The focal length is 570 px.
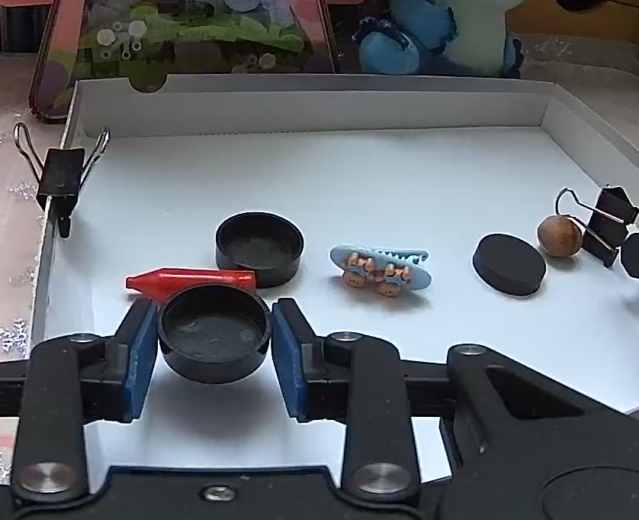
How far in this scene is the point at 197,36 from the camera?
0.954 feet

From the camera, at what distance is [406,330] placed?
0.211m

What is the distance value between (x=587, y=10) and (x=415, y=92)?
276 mm

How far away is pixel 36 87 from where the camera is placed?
276 millimetres

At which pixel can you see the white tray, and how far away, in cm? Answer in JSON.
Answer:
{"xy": [298, 106], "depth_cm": 30.2}

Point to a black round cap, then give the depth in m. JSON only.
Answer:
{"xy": [213, 334], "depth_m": 0.167}

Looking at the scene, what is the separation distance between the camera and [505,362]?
9.9 cm

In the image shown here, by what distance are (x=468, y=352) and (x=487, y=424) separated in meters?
0.026

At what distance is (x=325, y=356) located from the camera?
0.114 m

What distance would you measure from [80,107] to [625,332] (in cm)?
28.2

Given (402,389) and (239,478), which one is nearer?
(239,478)

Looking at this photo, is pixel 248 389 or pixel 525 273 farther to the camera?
pixel 525 273

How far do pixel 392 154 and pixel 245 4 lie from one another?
11.6cm

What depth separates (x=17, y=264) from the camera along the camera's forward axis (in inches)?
7.85

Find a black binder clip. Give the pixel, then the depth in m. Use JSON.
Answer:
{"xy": [608, 221], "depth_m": 0.253}

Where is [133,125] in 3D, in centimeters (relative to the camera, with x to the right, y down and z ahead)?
(-9.6, -6.9, 27.8)

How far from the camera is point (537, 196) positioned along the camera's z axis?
29.5 cm

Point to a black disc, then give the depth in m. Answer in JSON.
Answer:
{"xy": [508, 263], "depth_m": 0.238}

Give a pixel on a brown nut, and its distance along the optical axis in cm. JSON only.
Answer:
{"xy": [560, 236], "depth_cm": 24.9}

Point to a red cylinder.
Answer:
(191, 279)

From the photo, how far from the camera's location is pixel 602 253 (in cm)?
25.9

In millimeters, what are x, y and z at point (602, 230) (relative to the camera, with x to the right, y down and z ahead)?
(140, -10, 256)

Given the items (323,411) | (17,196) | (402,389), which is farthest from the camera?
(17,196)
